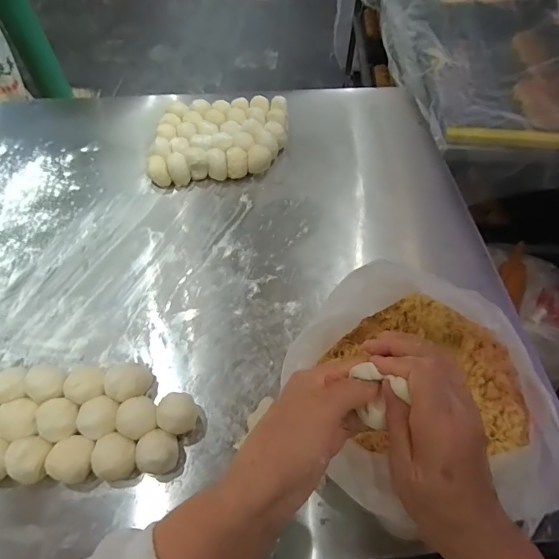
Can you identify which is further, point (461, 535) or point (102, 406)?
point (102, 406)

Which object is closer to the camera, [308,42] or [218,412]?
[218,412]

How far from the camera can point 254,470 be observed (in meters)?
0.239

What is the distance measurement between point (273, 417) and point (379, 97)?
71.9cm

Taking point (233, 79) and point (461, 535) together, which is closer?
point (461, 535)

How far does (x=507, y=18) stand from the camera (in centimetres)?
97.1

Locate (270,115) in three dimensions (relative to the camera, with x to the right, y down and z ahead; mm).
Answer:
(-17, -296, 689)

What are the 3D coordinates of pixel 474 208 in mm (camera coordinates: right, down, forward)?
(521, -189, 1021)

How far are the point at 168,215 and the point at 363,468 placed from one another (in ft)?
1.517

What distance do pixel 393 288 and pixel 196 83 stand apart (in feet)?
7.392

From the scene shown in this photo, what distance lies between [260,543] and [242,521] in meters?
0.028

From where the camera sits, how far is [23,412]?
1.328 feet

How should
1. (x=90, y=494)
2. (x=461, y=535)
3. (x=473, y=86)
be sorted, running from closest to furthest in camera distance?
(x=461, y=535) < (x=90, y=494) < (x=473, y=86)

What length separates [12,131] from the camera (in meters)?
0.702

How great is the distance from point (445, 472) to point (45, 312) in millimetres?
503

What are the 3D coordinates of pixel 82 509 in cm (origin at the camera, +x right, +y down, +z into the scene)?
(-20.4, 23.7, 39.5)

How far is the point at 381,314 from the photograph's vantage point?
441 millimetres

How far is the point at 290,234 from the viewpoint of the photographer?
591mm

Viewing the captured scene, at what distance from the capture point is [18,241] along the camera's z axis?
57.4 cm

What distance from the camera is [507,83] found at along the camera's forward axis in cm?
88.2

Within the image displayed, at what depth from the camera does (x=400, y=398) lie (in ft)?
0.875

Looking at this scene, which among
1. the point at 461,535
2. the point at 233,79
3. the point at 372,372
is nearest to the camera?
the point at 461,535

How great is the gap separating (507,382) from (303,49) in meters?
2.452
